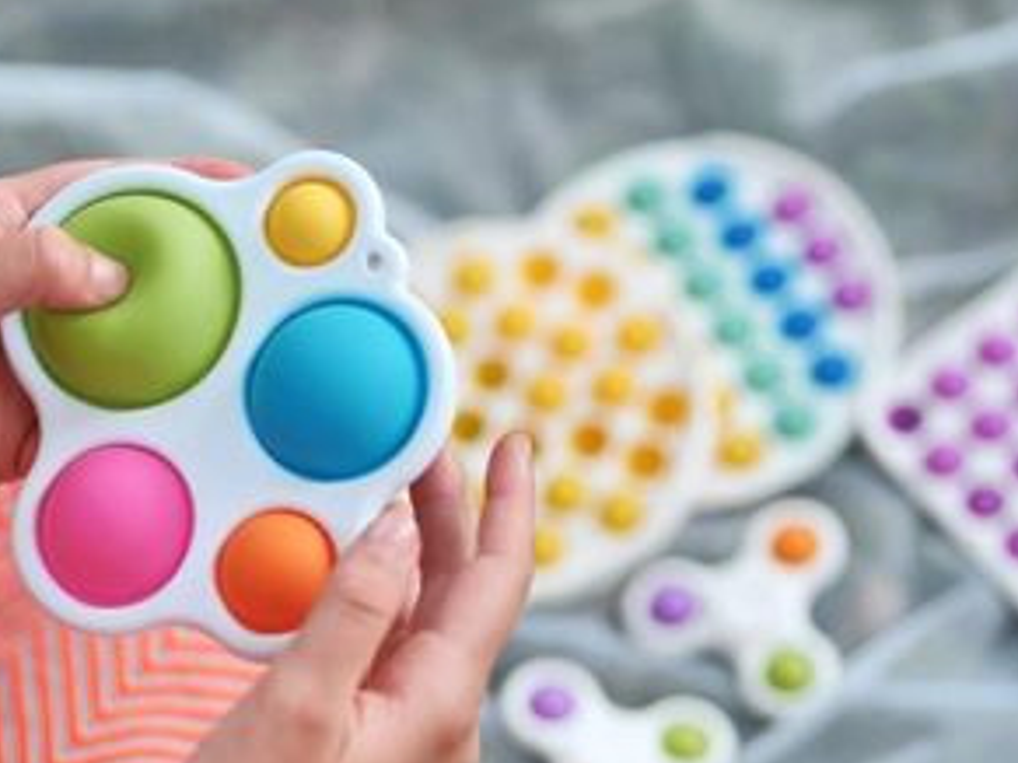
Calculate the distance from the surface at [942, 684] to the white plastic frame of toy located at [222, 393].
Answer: Taking depth into account, the surface at [942, 684] and the white plastic frame of toy located at [222, 393] are 0.279 meters apart.
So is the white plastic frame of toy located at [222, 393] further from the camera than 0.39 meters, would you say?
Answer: yes
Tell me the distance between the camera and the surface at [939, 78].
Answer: The surface at [939, 78] sits 1.105 meters from the camera.
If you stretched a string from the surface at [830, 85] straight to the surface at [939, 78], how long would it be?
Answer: The distance separating the surface at [830, 85] and the surface at [939, 78] is roughly 0.034 meters.
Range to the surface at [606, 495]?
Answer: Measured from the camera, the surface at [606, 495] is 1.041 meters away.
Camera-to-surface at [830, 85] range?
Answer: The distance between the lens and the surface at [830, 85] is 1.112 meters.
